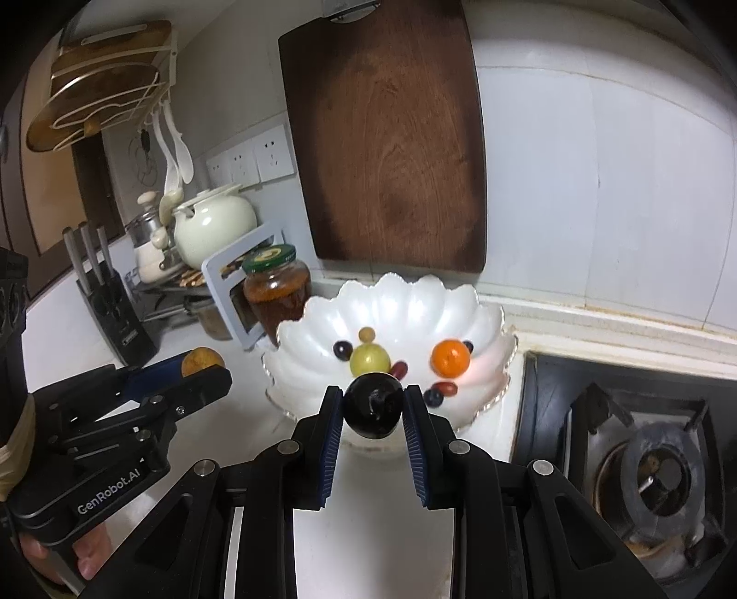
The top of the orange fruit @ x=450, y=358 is 5 centimeters above the work surface.
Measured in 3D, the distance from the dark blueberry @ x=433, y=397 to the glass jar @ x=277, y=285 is 25 centimeters.
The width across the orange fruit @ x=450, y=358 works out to 5 centimeters.
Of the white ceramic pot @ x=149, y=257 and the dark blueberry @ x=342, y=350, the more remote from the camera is the white ceramic pot.
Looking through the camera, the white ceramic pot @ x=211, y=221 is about 39 centimeters away.
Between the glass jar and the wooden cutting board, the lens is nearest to the wooden cutting board.
